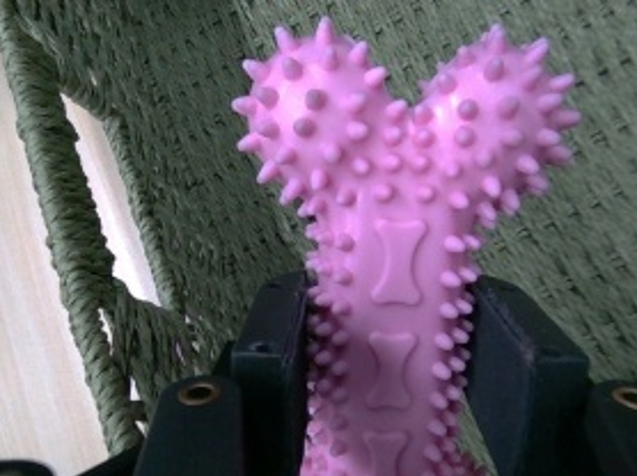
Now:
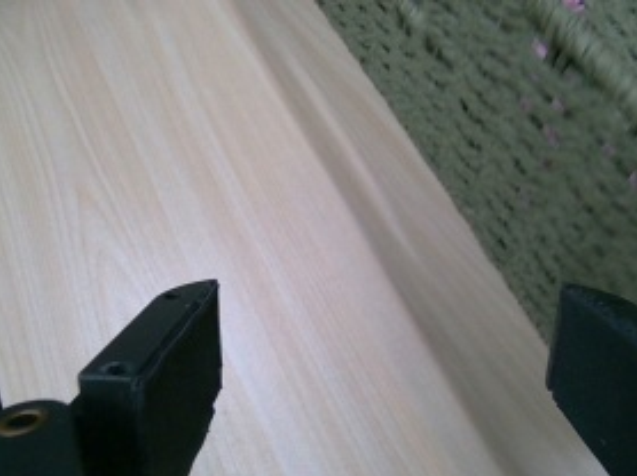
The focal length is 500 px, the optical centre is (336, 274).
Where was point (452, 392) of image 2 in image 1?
out of view
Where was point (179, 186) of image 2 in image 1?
[31, 343]
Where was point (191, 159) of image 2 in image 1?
[42, 313]
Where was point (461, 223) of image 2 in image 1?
hidden
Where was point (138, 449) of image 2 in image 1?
on the gripper
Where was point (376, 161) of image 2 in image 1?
hidden
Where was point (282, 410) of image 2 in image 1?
out of view
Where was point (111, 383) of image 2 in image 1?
on the gripper
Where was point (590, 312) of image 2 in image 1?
on the gripper
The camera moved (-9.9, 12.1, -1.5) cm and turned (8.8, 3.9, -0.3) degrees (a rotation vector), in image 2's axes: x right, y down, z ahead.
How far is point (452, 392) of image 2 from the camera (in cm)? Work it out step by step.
Match in image 1: out of view, so can't triangulate
Estimated depth ~ 19.9 cm
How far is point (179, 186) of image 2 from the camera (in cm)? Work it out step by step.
Match in image 1: (31, 343)
Lens distortion: small
With the camera's turn undone = (31, 343) rotated by (-8.8, -3.9, 0.3) degrees = (-30, 427)
Shift in y = 427 - 186 = 241 px
Pixels from centre = 427 - 274 = 153 px
Depth = (focal length * move down - pixels from centre * move ahead) / shift = (500 * 12.1 - 153 * (-1.5)) / 241 = (6050 - (-229.5)) / 241 = 6279.5 / 241 = 26.1 cm
